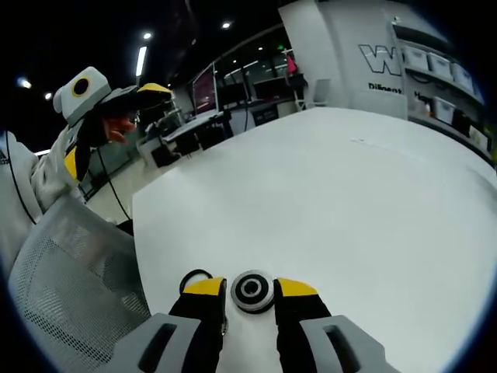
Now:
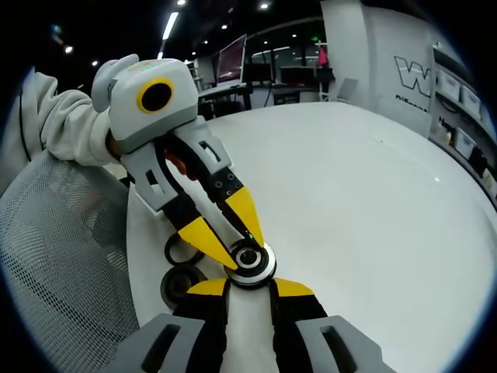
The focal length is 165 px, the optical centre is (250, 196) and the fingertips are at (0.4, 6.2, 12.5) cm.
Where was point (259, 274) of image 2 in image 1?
[261, 300]
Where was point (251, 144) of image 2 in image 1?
[239, 174]
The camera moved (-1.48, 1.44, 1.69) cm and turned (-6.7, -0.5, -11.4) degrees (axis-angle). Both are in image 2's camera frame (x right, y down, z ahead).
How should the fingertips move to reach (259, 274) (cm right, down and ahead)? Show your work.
Same point in image 1: (261, 300)
Lens distortion: too large to triangulate
Depth ≈ 11.3 cm
Right of the camera ≈ 0.7 cm
Down from the camera ≈ 5.8 cm
Offset = (right, down, depth) - fingertips = (0.7, 5.8, 11.3) - (0.4, 6.2, 12.5) = (0.3, -0.4, -1.2) cm
Between the fingers? yes
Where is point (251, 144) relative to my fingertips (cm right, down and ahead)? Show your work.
Same point in image 1: (239, 174)
Lens distortion: small
With the camera's turn undone = (239, 174) rotated by (6.7, 0.5, 11.4) degrees = (247, 152)
Disparity in y = 152 - 144 = 8 px, too small to triangulate
Depth ≈ 33.1 cm
Right of the camera ≈ 0.3 cm
Down from the camera ≈ -11.0 cm
Offset = (right, down, depth) - fingertips = (0.3, -11.0, 33.1) - (0.4, 6.2, 12.5) = (-0.1, -17.2, 20.6) cm
Between the fingers? no
